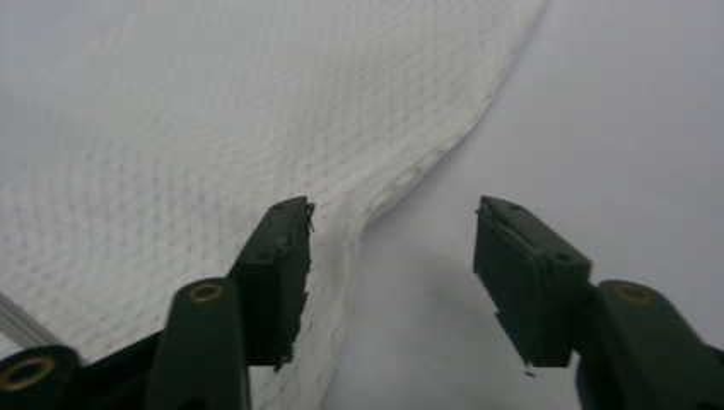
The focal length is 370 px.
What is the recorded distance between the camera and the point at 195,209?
144 mm

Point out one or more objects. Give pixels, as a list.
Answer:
- mesh bag (212,110)

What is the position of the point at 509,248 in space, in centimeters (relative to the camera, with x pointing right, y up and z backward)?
(3.2, -0.9, -8.0)

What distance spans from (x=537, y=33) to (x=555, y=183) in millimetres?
82

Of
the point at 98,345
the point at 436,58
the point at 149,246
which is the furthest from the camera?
the point at 436,58

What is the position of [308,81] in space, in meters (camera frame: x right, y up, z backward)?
(-0.025, 0.058, -0.173)

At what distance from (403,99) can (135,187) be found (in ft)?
0.385

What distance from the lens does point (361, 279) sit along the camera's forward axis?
13.5cm

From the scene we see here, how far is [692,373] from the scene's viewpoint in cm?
5.0

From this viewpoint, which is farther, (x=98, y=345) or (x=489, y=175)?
(x=489, y=175)

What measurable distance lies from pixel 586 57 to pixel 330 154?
5.15 inches

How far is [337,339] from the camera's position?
0.407 feet

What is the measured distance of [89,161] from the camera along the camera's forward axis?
0.153m

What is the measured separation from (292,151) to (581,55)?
0.469 feet

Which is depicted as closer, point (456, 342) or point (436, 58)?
point (456, 342)

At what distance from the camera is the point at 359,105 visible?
164 millimetres

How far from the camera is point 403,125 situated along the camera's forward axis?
159mm

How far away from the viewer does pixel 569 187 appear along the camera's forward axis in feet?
0.487
